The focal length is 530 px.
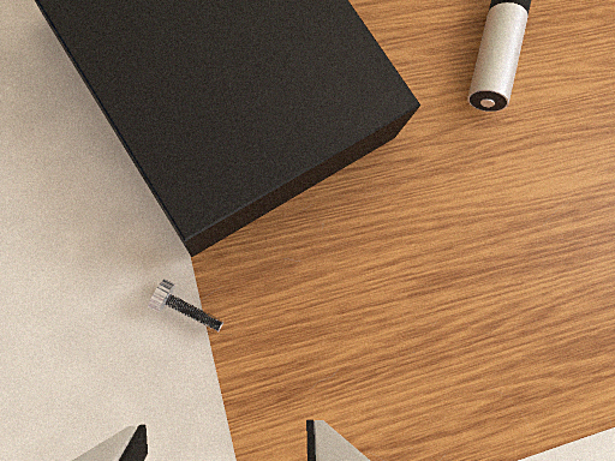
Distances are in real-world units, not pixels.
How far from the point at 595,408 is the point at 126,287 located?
23.4 centimetres

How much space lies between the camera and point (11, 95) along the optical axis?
25.3 centimetres

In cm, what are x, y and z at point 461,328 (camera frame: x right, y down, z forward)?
(7.6, 4.8, 26.0)

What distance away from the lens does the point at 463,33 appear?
0.30 metres

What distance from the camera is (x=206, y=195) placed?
214 mm

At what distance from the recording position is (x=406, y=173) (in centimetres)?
27.4

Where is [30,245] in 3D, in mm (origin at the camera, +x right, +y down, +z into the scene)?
(-126, 7, 240)

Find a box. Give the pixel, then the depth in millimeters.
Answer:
(233, 99), 225 millimeters

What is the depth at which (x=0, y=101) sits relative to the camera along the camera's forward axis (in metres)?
0.25

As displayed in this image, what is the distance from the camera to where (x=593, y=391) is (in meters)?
0.26

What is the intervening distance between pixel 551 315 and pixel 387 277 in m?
0.09

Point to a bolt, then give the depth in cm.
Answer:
(180,305), 23.4 cm

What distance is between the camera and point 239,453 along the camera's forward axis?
23.4 cm

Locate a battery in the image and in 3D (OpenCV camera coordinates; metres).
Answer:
(499, 54), at (0.099, -0.091, 0.273)

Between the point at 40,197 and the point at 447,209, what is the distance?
198 mm

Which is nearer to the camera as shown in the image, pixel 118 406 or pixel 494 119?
pixel 118 406

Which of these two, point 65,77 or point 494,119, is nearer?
point 65,77

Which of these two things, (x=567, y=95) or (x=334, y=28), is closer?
(x=334, y=28)

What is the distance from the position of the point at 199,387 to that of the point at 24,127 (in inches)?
5.80

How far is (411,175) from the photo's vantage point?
27.4 cm
